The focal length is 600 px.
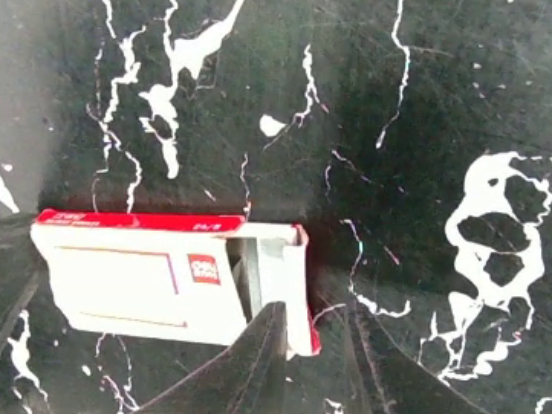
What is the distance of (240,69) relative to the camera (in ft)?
0.494

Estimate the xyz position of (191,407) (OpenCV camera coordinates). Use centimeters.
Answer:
(-1.2, 2.8, 8.3)

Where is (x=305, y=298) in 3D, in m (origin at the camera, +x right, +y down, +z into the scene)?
(0.008, 0.026, 0.171)

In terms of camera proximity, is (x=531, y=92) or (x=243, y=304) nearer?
(x=531, y=92)

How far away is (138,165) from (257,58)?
5.1cm

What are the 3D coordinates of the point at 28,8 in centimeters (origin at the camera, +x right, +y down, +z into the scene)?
(-6.5, -5.2, 16.5)

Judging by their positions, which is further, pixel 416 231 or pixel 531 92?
pixel 416 231

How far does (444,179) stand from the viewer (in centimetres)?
14.4

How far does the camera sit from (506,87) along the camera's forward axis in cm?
12.9

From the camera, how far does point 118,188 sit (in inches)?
7.20

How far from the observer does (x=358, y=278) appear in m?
0.167

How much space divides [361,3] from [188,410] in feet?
0.308

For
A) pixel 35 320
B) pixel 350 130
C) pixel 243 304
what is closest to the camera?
pixel 350 130

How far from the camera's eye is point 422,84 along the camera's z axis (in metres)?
0.136

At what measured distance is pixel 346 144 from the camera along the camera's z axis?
150mm

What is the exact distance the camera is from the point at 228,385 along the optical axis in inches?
3.60

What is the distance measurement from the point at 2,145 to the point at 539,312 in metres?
0.165

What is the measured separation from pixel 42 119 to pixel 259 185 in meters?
0.068

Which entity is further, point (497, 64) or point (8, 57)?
point (8, 57)

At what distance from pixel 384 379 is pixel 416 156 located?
0.067 metres

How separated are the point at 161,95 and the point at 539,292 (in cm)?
11.1

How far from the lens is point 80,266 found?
0.186 metres

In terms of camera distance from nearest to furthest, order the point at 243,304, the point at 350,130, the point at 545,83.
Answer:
the point at 545,83 < the point at 350,130 < the point at 243,304
